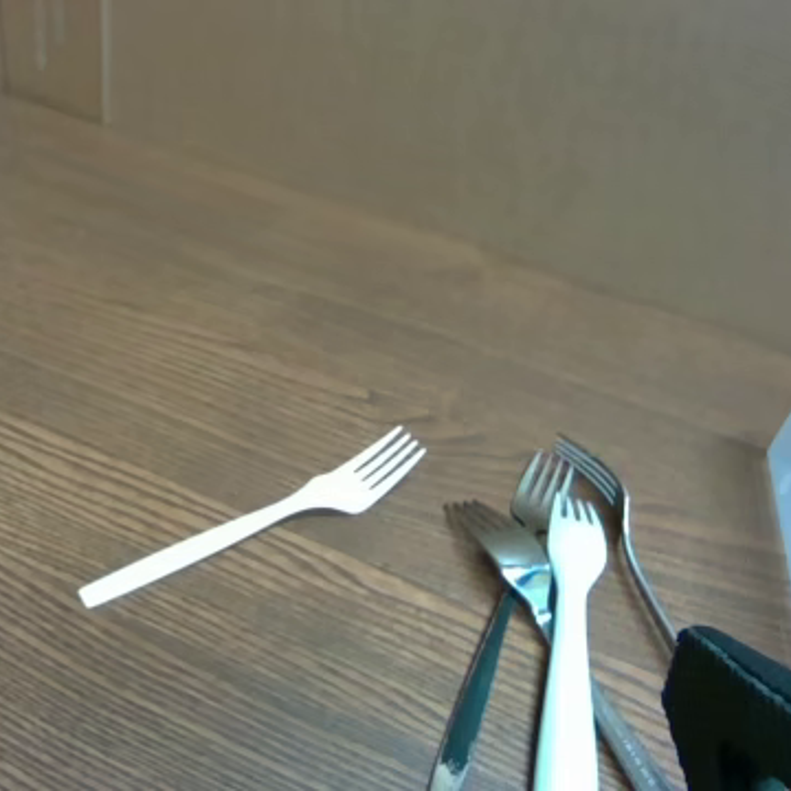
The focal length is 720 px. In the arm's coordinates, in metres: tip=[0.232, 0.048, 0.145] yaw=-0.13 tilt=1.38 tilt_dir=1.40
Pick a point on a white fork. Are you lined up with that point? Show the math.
White fork: at (346, 491)
Going straight down, the gripper lands: below the image
Error right in the image: about 0.042 m
Error up in the image: about 0.190 m
Image right, in the arm's axes = (cos(yaw), sin(yaw)) = (cos(-0.13), sin(-0.13)) = (0.992, -0.130)
Image up, in the arm's axes = (-sin(yaw), cos(yaw)) = (0.130, 0.992)
Move = error right * image right + error up * image up = 0.042 * (0.992, -0.130) + 0.190 * (0.130, 0.992) = (0.066, 0.183) m
Target = tip + move = (0.232, 0.048) + (0.066, 0.183) = (0.298, 0.231) m
Distance to move = sqrt(0.066^2 + 0.183^2) = 0.195 m
Lined up (within 0.02 m)? 0.195 >= 0.02, so no
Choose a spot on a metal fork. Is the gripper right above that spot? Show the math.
Metal fork: at (589, 464)
Going straight down, the gripper lands: below the image
Error right in the image: about 0.179 m
Error up in the image: about 0.234 m
Image right, in the arm's axes = (cos(yaw), sin(yaw)) = (cos(-0.13), sin(-0.13)) = (0.992, -0.130)
Image up, in the arm's axes = (-sin(yaw), cos(yaw)) = (0.130, 0.992)
Move = error right * image right + error up * image up = 0.179 * (0.992, -0.130) + 0.234 * (0.130, 0.992) = (0.208, 0.209) m
Target = tip + move = (0.232, 0.048) + (0.208, 0.209) = (0.440, 0.257) m
Distance to move = sqrt(0.208^2 + 0.209^2) = 0.295 m
Lined up (within 0.02 m)? 0.295 >= 0.02, so no
